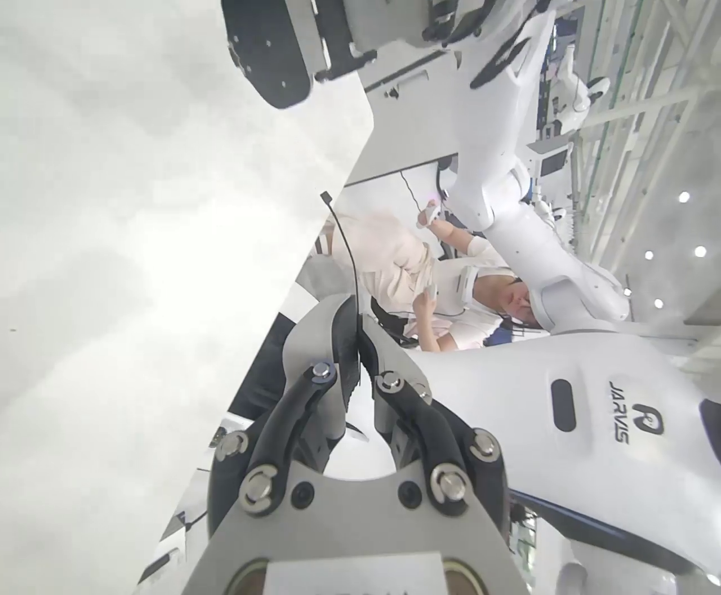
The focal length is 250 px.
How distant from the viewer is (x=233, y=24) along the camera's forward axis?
0.14 m

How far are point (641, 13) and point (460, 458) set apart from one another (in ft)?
16.51

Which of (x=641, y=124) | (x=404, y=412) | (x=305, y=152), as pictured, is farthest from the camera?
(x=641, y=124)

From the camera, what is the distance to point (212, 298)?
0.997 feet

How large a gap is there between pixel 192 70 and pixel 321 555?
41.5 cm

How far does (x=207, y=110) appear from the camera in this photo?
0.29 meters

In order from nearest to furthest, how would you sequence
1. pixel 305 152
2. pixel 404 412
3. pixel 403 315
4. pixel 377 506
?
pixel 377 506
pixel 404 412
pixel 305 152
pixel 403 315

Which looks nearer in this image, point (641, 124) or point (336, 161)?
point (336, 161)

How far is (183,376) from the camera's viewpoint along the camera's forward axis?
0.913ft

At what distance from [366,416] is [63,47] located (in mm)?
558

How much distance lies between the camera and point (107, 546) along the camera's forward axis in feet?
0.74

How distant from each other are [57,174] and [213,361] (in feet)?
0.70

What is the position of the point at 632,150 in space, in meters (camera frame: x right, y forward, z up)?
(3.748, 3.346, 2.042)

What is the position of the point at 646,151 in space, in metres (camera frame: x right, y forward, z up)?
(3.881, 3.291, 1.988)

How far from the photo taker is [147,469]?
0.825 feet

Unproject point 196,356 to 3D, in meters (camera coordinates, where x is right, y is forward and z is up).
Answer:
(-0.181, 0.290, -0.063)

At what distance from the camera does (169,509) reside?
0.27 metres

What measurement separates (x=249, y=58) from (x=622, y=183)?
545.3 cm

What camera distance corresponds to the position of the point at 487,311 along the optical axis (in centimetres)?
91.1

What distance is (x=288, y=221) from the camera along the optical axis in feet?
1.31

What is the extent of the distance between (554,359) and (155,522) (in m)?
0.53

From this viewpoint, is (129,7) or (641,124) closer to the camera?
(129,7)

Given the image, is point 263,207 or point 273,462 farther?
point 263,207
